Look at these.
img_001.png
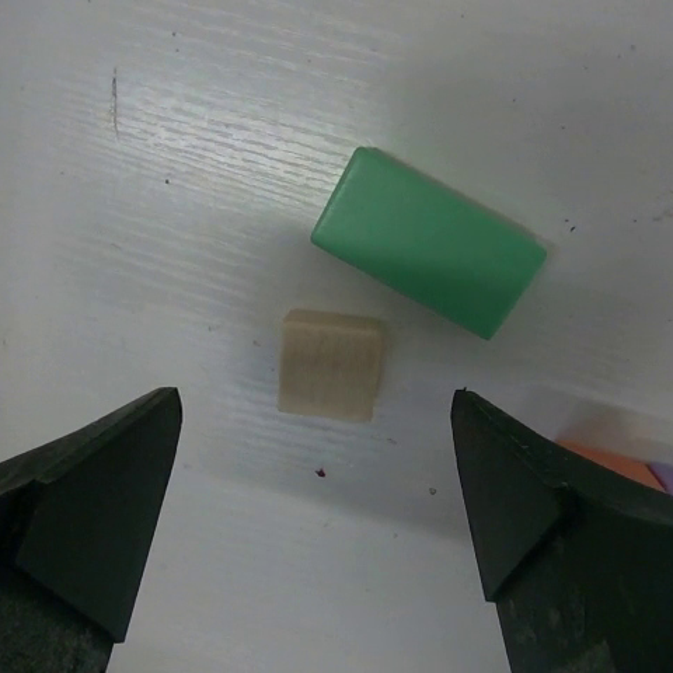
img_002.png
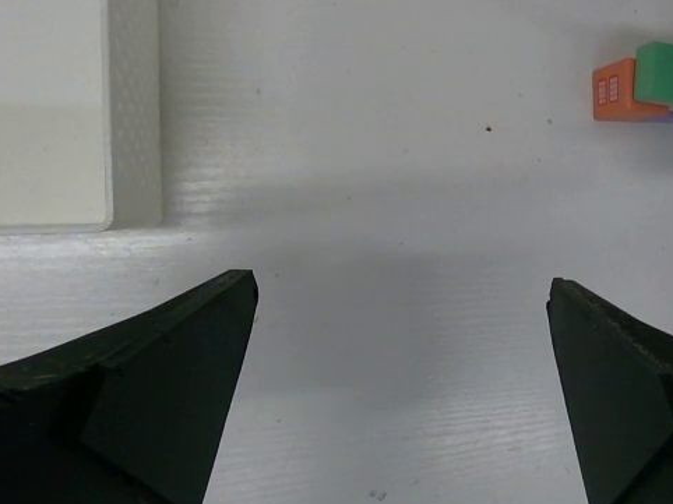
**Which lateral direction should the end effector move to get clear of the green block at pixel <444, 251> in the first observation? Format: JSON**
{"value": "left"}

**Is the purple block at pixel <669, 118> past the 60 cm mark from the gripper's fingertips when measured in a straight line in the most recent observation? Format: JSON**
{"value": false}

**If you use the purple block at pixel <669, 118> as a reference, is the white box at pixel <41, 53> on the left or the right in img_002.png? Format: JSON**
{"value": "left"}

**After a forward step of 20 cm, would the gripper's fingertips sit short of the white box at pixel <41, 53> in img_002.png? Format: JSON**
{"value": false}

